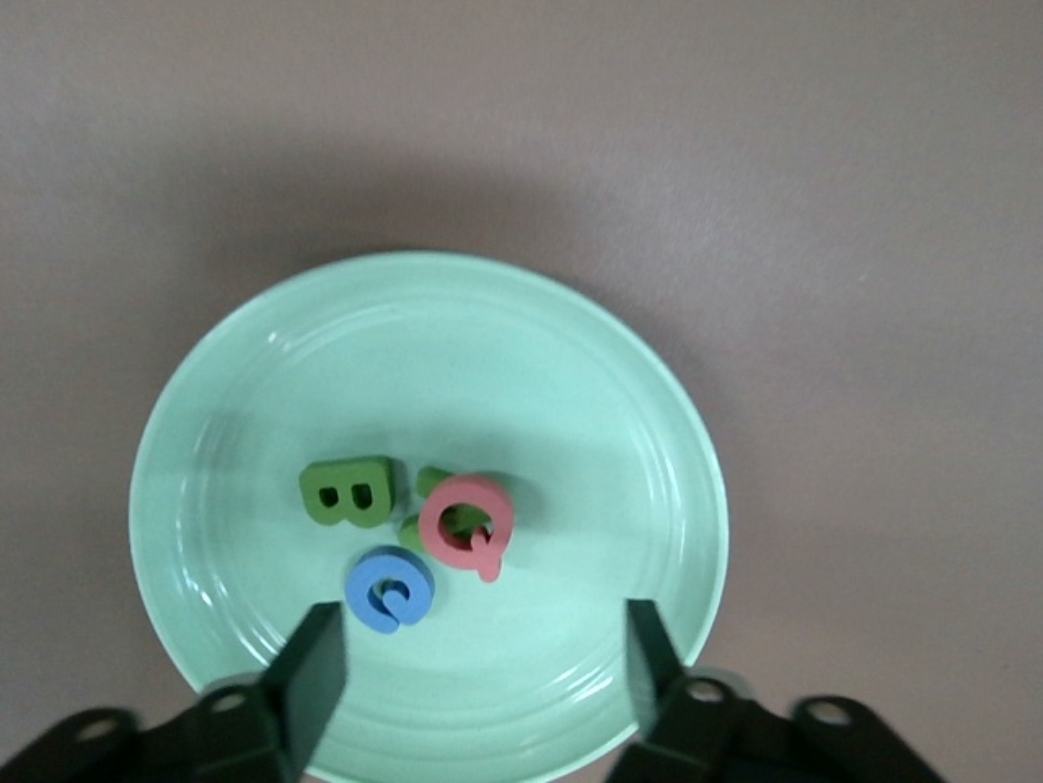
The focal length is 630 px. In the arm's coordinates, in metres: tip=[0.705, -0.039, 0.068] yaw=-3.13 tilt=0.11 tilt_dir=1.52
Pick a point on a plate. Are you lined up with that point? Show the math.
Plate: pixel (453, 362)
Spot straight below the gripper: (493, 534)
Error right in the picture ≈ -0.012 m
Error up in the picture ≈ 0.057 m
Picture right, in the arm's axes = (cos(yaw), sin(yaw)) = (cos(-3.13), sin(-3.13)) = (-1.000, -0.012)
Picture up, in the arm's axes = (-sin(yaw), cos(yaw)) = (0.012, -1.000)
Move = error right · picture right + error up · picture up = -0.012 · (-1.000, -0.012) + 0.057 · (0.012, -1.000) = (0.013, -0.057) m
Target = tip + move = (0.705, -0.039) + (0.013, -0.057) = (0.718, -0.096) m
Length of the move = √(0.013² + (-0.057)²) = 0.058 m
Lined up (within 0.02 m)? 0.058 ≥ 0.02, so no
